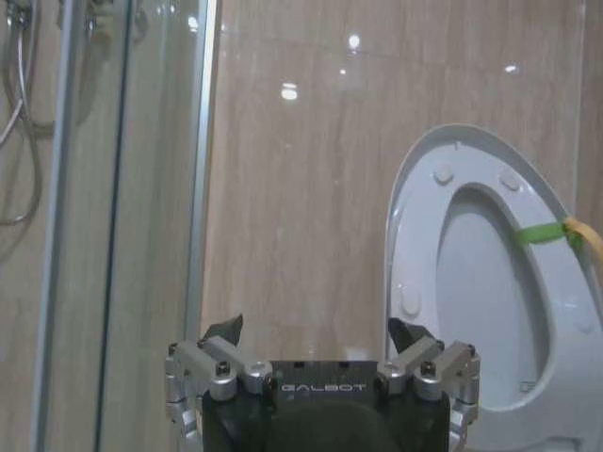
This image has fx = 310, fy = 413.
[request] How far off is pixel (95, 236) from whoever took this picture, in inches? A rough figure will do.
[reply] 16 in
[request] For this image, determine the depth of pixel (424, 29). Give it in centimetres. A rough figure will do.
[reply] 94 cm
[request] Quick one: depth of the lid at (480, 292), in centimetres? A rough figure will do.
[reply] 61 cm
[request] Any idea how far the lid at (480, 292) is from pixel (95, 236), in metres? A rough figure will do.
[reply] 0.67 m
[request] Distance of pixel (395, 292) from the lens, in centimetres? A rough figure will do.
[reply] 55 cm
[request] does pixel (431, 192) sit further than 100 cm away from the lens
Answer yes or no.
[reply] no
